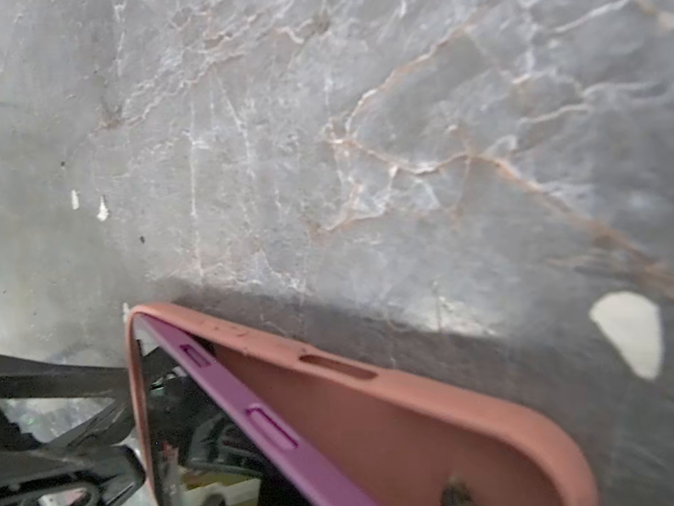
From the camera, how far is pixel (559, 274)? Answer in millimetres. Approx. 78 mm
What's the straight distance from pixel (113, 427) over to pixel (623, 48)? Answer in millimetres. Approx. 190 mm
Is pixel (623, 48) at a shallower depth than pixel (113, 427)? Yes or no? Yes
Is pixel (509, 431) less than 30 mm away from where the picture was taken? Yes or no? No
does pixel (173, 172) sit further than 70 mm away from the lens
Yes or no? Yes
Looking at this photo, what's the depth of pixel (55, 321)? Answer in millimetres. Approx. 261 mm
Any idea how far pixel (55, 321) is from pixel (559, 274)? Answer in millimetres. Approx. 266 mm
Is pixel (468, 422) less than 39 mm away from where the picture was taken? Yes or no? No
